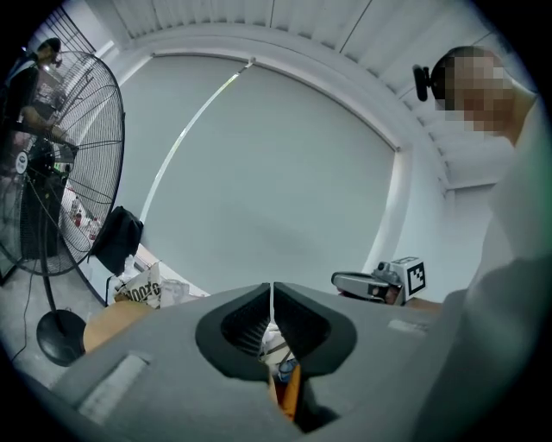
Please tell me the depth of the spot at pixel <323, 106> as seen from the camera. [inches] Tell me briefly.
The camera is 35.9 in from the spot at pixel <323, 106>.
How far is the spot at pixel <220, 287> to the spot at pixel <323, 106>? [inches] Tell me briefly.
Close to 67.7 in.
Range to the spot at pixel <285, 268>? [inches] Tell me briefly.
Its depth is about 34.6 in.
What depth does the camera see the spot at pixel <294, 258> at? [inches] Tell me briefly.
Maybe 34.8 in.
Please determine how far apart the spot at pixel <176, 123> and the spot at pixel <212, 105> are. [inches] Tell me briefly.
Approximately 13.3 in.
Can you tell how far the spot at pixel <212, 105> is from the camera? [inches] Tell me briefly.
Around 32.2 in.
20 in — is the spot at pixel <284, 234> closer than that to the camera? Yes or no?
no
